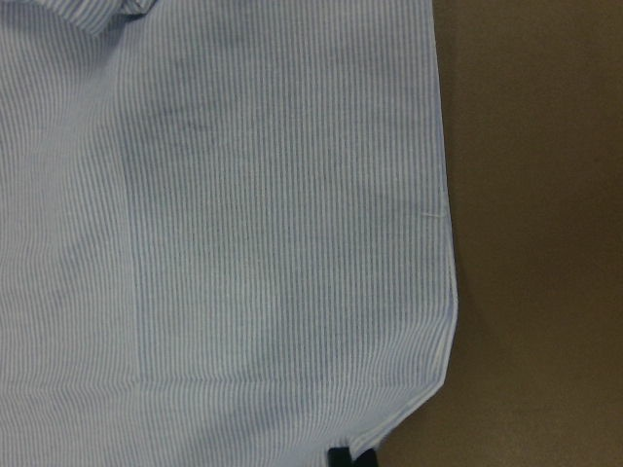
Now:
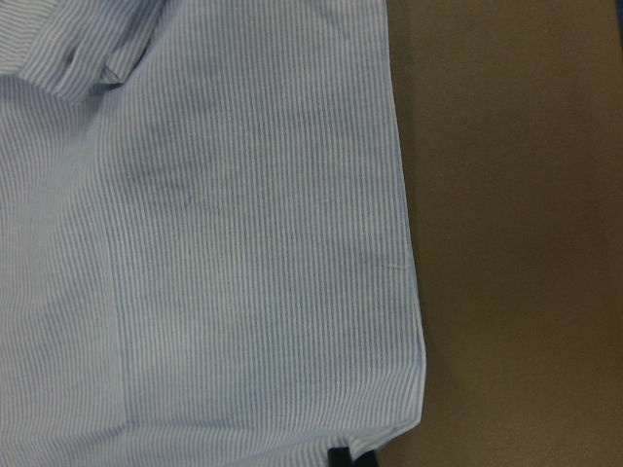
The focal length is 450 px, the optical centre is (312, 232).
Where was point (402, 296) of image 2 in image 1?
[436, 247]
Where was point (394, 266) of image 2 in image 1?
[429, 215]
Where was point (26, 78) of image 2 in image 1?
[45, 3]
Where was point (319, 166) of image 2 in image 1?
[352, 108]
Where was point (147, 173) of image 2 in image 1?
[169, 111]
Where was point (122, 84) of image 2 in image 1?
[144, 14]
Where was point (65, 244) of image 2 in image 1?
[81, 186]
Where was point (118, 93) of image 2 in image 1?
[140, 25]
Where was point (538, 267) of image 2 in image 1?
[582, 219]
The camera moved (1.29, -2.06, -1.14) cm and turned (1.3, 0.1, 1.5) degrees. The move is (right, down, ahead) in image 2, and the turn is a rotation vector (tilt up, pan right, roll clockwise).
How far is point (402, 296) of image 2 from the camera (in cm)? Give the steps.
In image 1: (436, 247)
Lens distortion: small
Corrected for the turn = (436, 247) rotated by (-1.3, -0.1, -1.5) degrees = (436, 254)
Shift in y = 254 − 296 = -42 px
Pixels from centre = 254 − 232 = 22 px
Depth = (focal length × move down − pixels from centre × move ahead) / shift = (450 × (-2.06) − 22 × (-1.14)) / (-42) = (-927 − (-25.08)) / (-42) = -901.92 / (-42) = 21.5 cm
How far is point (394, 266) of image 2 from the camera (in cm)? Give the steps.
In image 1: (429, 215)
Lens distortion: small
Corrected for the turn = (429, 215) rotated by (-1.3, -0.1, -1.5) degrees = (428, 222)
Shift in y = 222 − 266 = -44 px
Pixels from centre = 222 − 232 = -10 px
Depth = (focal length × move down − pixels from centre × move ahead) / shift = (450 × (-2.06) − (-10) × (-1.14)) / (-44) = (-927 − 11.4) / (-44) = -938.4 / (-44) = 21.3 cm
